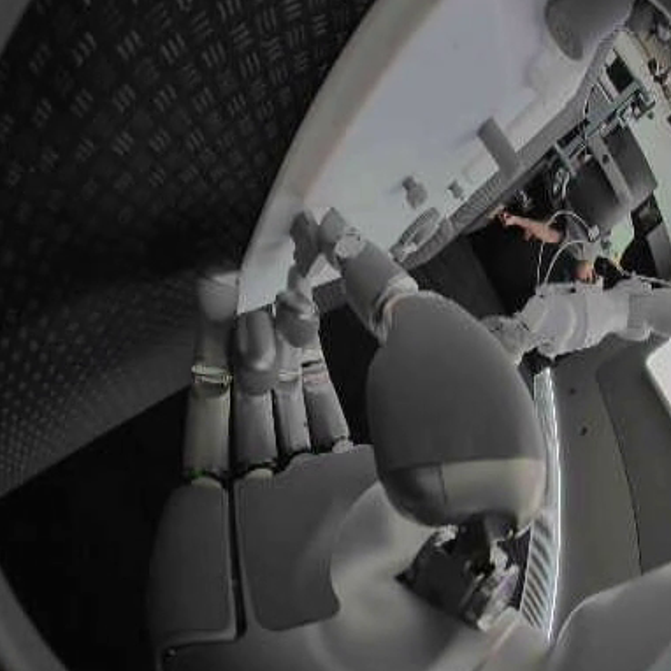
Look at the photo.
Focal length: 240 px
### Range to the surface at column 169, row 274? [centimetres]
10.0

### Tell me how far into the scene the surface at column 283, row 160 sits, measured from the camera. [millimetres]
91

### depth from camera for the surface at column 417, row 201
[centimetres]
12.5

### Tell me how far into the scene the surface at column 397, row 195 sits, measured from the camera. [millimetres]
140

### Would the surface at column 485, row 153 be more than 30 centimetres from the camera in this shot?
no

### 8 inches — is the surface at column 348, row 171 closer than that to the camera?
yes

